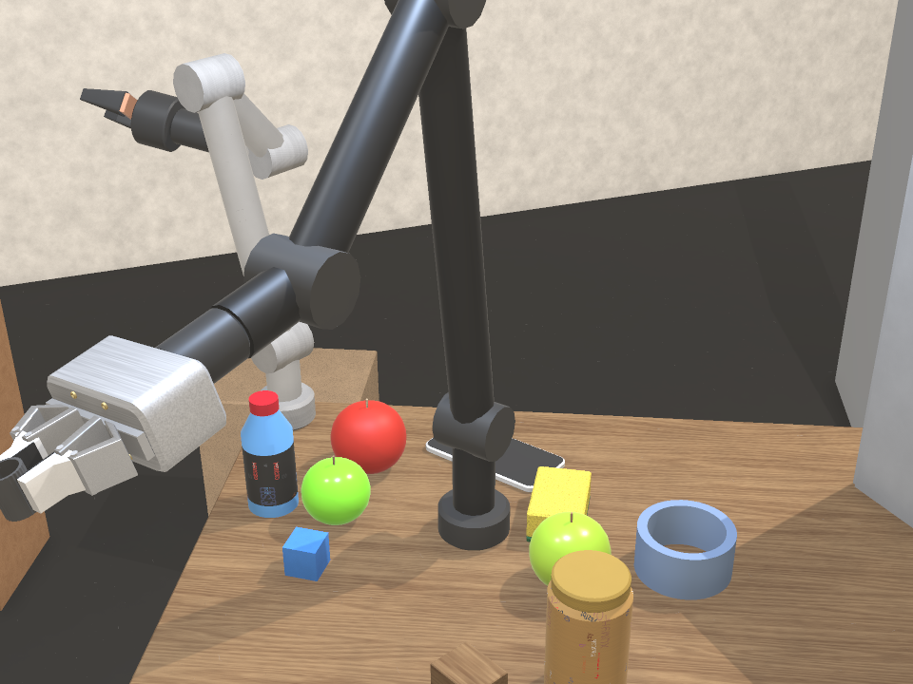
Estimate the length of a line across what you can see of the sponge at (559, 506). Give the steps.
Physical size ≈ 5.9 cm
Edges: (529, 503), (586, 509)
Size in pixels = √((586 - 529)² + (509 - 503)²) = 57 px
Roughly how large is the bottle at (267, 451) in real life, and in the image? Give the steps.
Physical size ≈ 13.9 cm
Edges: (262, 390), (274, 517)
Size in pixels = √((274 - 262)² + (517 - 390)²) = 128 px
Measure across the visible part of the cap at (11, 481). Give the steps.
Physical size ≈ 3.8 cm
Edges: (6, 458), (20, 520)
Size in pixels = √((20 - 6)² + (520 - 458)²) = 64 px
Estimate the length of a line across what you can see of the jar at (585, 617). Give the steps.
Physical size ≈ 6.9 cm
Edges: (546, 616), (630, 619)
Size in pixels = √((630 - 546)² + (619 - 616)²) = 84 px
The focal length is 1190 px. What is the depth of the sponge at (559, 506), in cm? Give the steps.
Distance = focal length × physical size / size in pixels = 1190 × 5.9 / 57 = 123.2 cm
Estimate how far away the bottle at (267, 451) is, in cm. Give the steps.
Distance = focal length × physical size / size in pixels = 1190 × 13.9 / 128 = 129.2 cm
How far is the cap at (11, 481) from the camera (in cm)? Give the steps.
Distance = focal length × physical size / size in pixels = 1190 × 3.8 / 64 = 70.7 cm
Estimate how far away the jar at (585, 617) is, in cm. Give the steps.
Distance = focal length × physical size / size in pixels = 1190 × 6.9 / 84 = 97.8 cm
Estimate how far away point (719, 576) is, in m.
1.131
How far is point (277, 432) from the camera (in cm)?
121.5
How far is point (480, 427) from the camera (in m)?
1.137
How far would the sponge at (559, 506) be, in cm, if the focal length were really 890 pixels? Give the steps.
Distance = focal length × physical size / size in pixels = 890 × 5.9 / 57 = 92.1 cm
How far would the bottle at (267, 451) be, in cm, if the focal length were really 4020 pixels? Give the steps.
Distance = focal length × physical size / size in pixels = 4020 × 13.9 / 128 = 436.5 cm
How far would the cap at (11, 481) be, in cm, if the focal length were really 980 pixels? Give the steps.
Distance = focal length × physical size / size in pixels = 980 × 3.8 / 64 = 58.2 cm
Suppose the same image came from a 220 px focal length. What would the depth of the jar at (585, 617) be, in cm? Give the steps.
Distance = focal length × physical size / size in pixels = 220 × 6.9 / 84 = 18.1 cm
